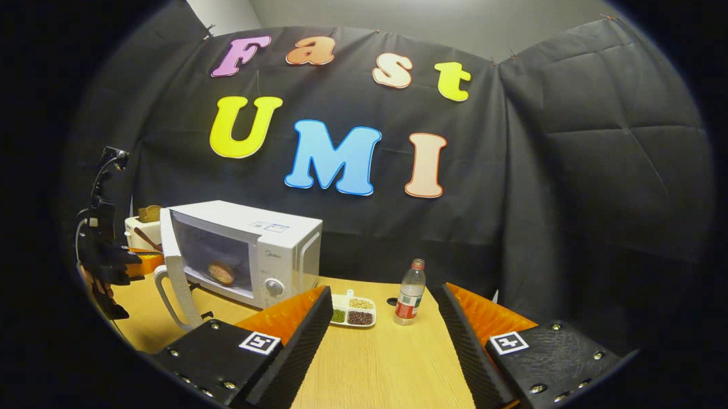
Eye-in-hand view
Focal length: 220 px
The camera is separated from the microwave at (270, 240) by 15.9 inches.
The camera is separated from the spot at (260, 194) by 31.7 inches.
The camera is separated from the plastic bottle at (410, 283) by 19.0 inches.
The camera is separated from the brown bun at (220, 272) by 18.4 inches.
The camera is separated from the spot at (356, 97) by 30.8 inches.
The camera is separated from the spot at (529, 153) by 24.8 inches.
